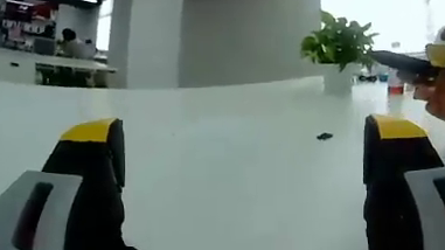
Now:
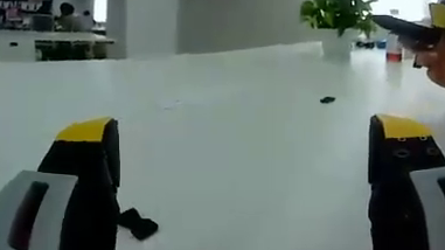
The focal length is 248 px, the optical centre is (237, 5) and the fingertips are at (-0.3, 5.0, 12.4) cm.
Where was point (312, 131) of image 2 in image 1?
[308, 165]
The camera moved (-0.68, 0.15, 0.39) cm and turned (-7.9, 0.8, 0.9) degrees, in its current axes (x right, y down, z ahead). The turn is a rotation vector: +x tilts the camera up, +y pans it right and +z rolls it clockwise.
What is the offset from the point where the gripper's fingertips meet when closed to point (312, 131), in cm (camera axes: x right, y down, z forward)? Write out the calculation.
Same point in image 1: (308, 165)
Lens distortion: too large to triangulate
Depth: about 30.0 cm
Right of the camera: about 10.4 cm
Down from the camera: about 17.3 cm
From the fingertips = (right, down, depth) - fingertips = (10.4, 17.3, 30.0) - (-0.3, 5.0, 12.4) = (10.7, 12.3, 17.6) cm
Between the fingers? no
